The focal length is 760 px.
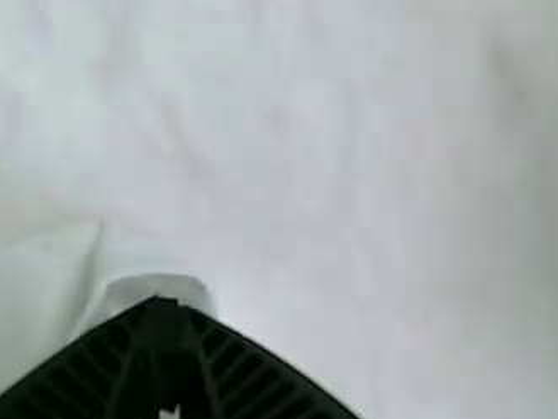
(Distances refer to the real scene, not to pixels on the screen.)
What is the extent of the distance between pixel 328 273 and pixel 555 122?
44mm

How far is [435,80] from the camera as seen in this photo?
0.425 ft

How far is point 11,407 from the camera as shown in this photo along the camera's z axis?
9.9 cm

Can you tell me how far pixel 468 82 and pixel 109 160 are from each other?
2.44 inches

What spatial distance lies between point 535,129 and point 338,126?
0.032m

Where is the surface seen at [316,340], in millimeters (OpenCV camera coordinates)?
(6, 23, 133)

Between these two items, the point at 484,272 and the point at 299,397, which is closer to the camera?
the point at 299,397

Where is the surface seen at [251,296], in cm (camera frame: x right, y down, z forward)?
(-0.5, 1.5, 13.3)

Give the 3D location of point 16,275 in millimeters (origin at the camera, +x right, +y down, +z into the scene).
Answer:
(-46, 12, 131)

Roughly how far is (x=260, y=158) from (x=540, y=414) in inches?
2.50

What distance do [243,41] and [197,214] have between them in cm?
3.1

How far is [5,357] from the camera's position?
0.425 feet

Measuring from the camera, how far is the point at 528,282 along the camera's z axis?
0.131m

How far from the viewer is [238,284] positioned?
133 millimetres

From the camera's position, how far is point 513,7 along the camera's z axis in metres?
0.128

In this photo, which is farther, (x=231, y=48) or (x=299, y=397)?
(x=231, y=48)

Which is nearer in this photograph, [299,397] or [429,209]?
[299,397]

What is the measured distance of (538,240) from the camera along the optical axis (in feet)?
0.429

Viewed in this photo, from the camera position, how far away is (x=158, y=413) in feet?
0.384

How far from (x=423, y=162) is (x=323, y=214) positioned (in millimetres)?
19

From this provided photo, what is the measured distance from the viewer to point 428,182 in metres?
0.131
